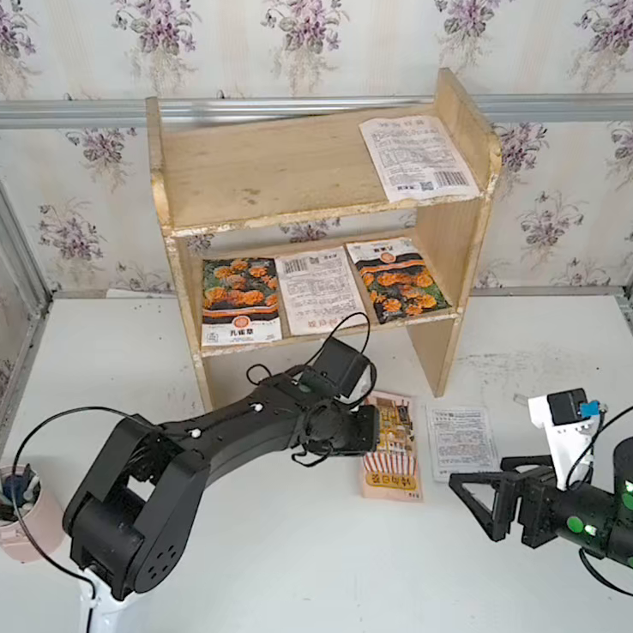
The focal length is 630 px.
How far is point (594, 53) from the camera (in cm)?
93.3
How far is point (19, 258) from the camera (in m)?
1.169
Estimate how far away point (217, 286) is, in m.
0.940
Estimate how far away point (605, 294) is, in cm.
127.5
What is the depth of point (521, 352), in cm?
114.1
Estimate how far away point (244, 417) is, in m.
0.625
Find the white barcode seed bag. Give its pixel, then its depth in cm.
(410, 154), 78.2 cm
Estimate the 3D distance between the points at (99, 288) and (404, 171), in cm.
73.7
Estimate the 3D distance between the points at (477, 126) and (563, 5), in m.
0.300
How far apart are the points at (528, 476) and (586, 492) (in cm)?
5.4
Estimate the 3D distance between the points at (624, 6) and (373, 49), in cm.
35.6
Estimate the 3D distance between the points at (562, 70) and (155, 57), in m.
0.613
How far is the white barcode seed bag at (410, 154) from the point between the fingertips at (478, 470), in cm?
39.3
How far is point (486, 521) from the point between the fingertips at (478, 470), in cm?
9.1
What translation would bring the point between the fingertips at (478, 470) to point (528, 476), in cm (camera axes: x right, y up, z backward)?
2.2, 1.3, 9.7
